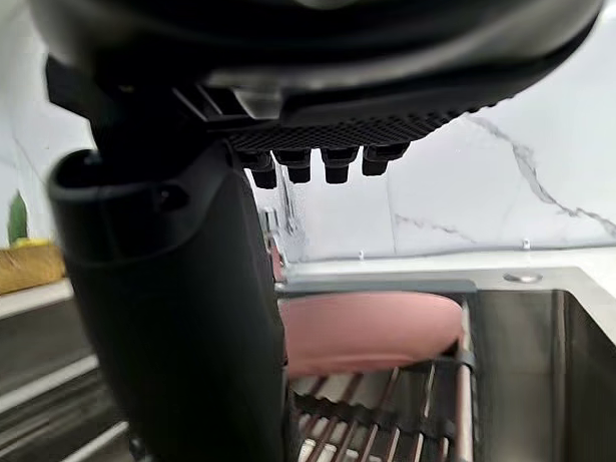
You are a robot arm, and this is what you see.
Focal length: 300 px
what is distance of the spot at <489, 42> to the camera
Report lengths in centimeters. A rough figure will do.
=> ~4 cm
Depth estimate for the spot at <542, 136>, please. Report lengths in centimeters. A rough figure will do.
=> ~35 cm
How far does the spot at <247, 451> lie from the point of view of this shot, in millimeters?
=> ~71 mm
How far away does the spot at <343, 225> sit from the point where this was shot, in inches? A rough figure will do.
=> ~19 in
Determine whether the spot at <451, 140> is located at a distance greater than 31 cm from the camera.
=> yes
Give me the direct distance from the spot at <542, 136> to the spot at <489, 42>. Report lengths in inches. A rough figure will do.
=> ~16 in
